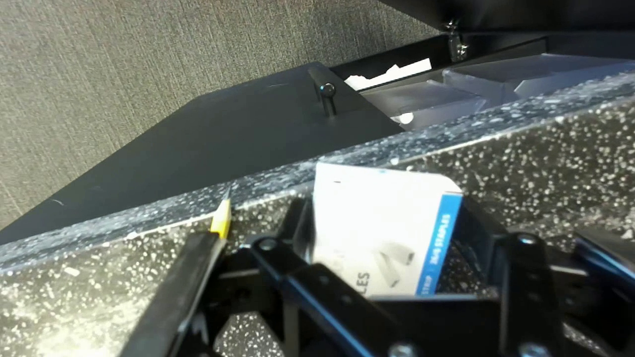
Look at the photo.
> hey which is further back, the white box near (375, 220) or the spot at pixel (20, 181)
the spot at pixel (20, 181)
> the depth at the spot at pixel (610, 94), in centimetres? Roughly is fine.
Close to 16 cm.
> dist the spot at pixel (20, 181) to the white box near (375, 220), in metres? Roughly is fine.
Roughly 1.29 m in a straight line.
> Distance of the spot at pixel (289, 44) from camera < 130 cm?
yes
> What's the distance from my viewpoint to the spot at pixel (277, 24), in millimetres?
948 mm.
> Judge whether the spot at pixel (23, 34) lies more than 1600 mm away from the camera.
no
